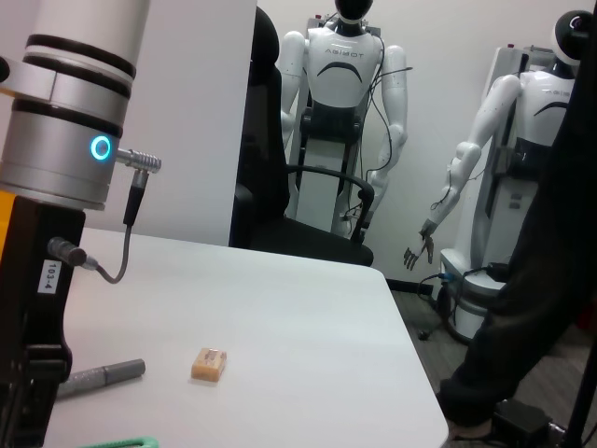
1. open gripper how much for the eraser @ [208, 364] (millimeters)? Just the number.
24
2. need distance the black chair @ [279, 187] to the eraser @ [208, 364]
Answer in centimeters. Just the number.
163.1
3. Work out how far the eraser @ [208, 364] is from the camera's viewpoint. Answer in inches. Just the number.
18.1
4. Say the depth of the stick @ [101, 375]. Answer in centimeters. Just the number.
42.5
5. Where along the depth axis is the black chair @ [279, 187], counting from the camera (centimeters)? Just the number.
207.0
